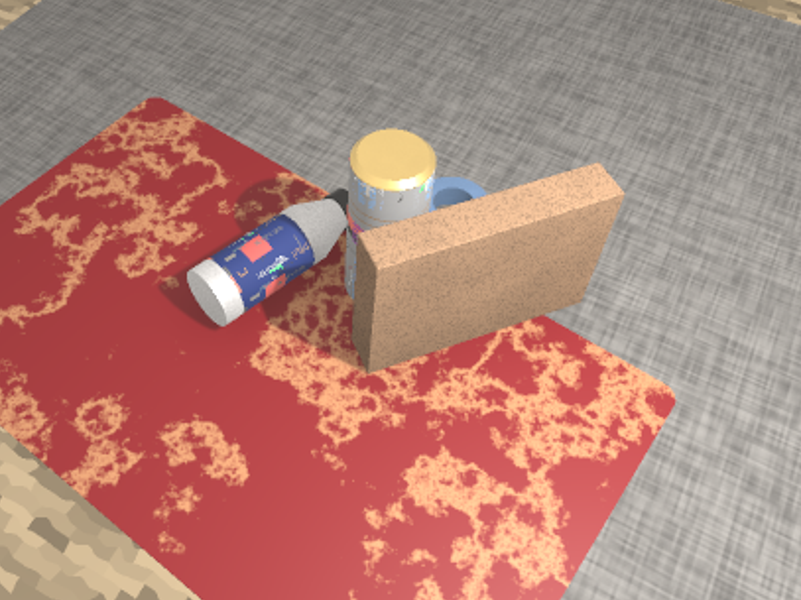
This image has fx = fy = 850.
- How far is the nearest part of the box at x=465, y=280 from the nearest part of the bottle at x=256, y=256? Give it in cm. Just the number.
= 5.8
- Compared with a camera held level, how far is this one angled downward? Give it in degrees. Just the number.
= 54
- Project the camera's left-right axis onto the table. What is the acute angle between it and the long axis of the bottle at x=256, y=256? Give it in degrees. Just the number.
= 44
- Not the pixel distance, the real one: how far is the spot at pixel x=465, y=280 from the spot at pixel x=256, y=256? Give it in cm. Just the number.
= 14.5
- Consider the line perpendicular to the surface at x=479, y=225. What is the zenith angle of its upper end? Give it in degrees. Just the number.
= 1
